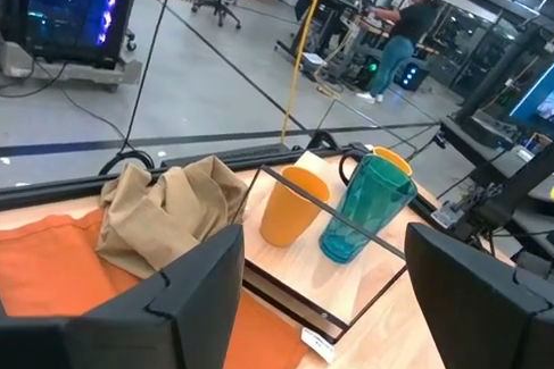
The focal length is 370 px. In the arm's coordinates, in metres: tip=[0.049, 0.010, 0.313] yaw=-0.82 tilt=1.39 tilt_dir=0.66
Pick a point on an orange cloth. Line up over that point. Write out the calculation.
Orange cloth: pixel (40, 267)
Where the gripper would land: below the image
Gap right in the image ≈ -0.158 m
Gap up in the image ≈ 0.204 m
Image right, in the arm's axes = (cos(yaw), sin(yaw)) = (cos(-0.82), sin(-0.82)) = (0.682, -0.731)
Image up, in the arm's axes = (-sin(yaw), cos(yaw)) = (0.731, 0.682)
Move = gap right × image right + gap up × image up = -0.158 × (0.682, -0.731) + 0.204 × (0.731, 0.682) = (0.041, 0.255) m
Goal = tip + move = (0.049, 0.010) + (0.041, 0.255) = (0.090, 0.265) m
Distance to move = √(0.041² + 0.255²) = 0.258 m
Lined up before moving (within 0.02 m)? 0.258 ≥ 0.02, so no
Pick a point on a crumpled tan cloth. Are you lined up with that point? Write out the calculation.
Crumpled tan cloth: pixel (172, 208)
Where the gripper would land: below the image
Gap right in the image ≈ -0.055 m
Gap up in the image ≈ 0.283 m
Image right, in the arm's axes = (cos(yaw), sin(yaw)) = (cos(-0.82), sin(-0.82)) = (0.682, -0.731)
Image up, in the arm's axes = (-sin(yaw), cos(yaw)) = (0.731, 0.682)
Move = gap right × image right + gap up × image up = -0.055 × (0.682, -0.731) + 0.283 × (0.731, 0.682) = (0.169, 0.233) m
Goal = tip + move = (0.049, 0.010) + (0.169, 0.233) = (0.218, 0.243) m
Distance to move = √(0.169² + 0.233²) = 0.288 m
Lined up (within 0.02 m)? 0.288 ≥ 0.02, so no
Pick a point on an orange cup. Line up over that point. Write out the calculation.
Orange cup: pixel (292, 207)
Where the gripper would land: below the image
Gap right in the image ≈ 0.088 m
Gap up in the image ≈ 0.319 m
Image right, in the arm's axes = (cos(yaw), sin(yaw)) = (cos(-0.82), sin(-0.82)) = (0.682, -0.731)
Image up, in the arm's axes = (-sin(yaw), cos(yaw)) = (0.731, 0.682)
Move = gap right × image right + gap up × image up = 0.088 × (0.682, -0.731) + 0.319 × (0.731, 0.682) = (0.293, 0.153) m
Goal = tip + move = (0.049, 0.010) + (0.293, 0.153) = (0.342, 0.163) m
Distance to move = √(0.293² + 0.153²) = 0.331 m
Lined up before moving (within 0.02 m)? 0.331 ≥ 0.02, so no
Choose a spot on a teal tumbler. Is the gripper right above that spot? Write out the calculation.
Teal tumbler: pixel (364, 211)
Where the gripper would land: below the image
Gap right in the image ≈ 0.193 m
Gap up in the image ≈ 0.346 m
Image right, in the arm's axes = (cos(yaw), sin(yaw)) = (cos(-0.82), sin(-0.82)) = (0.682, -0.731)
Image up, in the arm's axes = (-sin(yaw), cos(yaw)) = (0.731, 0.682)
Move = gap right × image right + gap up × image up = 0.193 × (0.682, -0.731) + 0.346 × (0.731, 0.682) = (0.385, 0.095) m
Goal = tip + move = (0.049, 0.010) + (0.385, 0.095) = (0.434, 0.105) m
Distance to move = √(0.385² + 0.095²) = 0.397 m
Lined up (within 0.02 m)? 0.397 ≥ 0.02, so no
